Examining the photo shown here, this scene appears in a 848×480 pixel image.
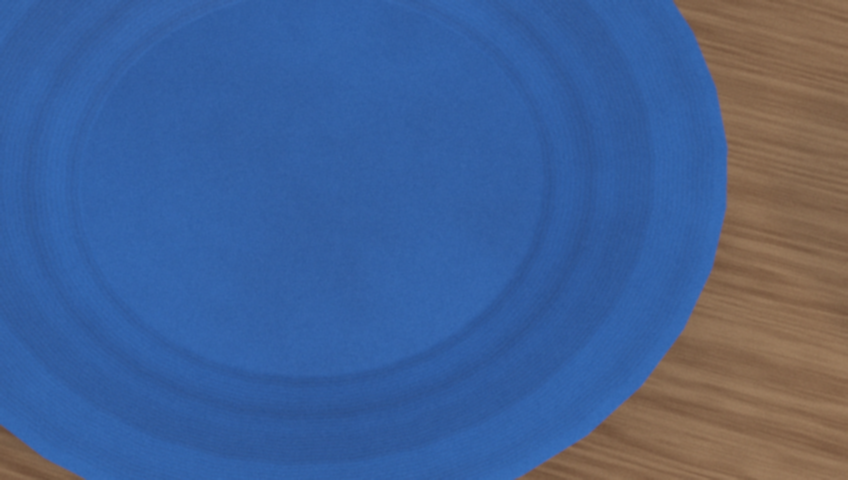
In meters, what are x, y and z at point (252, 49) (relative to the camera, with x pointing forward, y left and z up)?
(0.394, 0.044, 0.049)

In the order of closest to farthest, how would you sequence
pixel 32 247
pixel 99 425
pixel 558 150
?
pixel 99 425
pixel 32 247
pixel 558 150

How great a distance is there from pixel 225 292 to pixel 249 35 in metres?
0.08

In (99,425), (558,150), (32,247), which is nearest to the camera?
(99,425)

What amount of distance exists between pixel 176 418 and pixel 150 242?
0.167ft

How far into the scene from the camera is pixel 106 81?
386 mm

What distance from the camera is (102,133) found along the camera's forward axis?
37.9cm

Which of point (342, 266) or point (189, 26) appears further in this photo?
point (189, 26)

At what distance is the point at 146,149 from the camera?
37.7 cm

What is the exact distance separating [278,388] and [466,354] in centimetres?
4.3

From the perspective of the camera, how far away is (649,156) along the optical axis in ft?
1.21

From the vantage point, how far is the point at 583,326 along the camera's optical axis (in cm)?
34.5

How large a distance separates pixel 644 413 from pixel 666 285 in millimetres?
30

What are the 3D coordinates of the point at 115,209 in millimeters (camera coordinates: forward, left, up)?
(368, 74, 7)

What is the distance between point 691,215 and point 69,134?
15.2cm

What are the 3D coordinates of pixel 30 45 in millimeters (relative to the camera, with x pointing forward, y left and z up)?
(382, 98, 49)

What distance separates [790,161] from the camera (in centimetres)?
38.7

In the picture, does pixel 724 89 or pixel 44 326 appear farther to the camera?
pixel 724 89

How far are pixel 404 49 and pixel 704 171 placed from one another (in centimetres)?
8.6

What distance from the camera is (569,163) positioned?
376mm

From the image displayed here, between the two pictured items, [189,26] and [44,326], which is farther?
[189,26]

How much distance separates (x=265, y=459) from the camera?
1.066ft

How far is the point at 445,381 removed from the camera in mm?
343
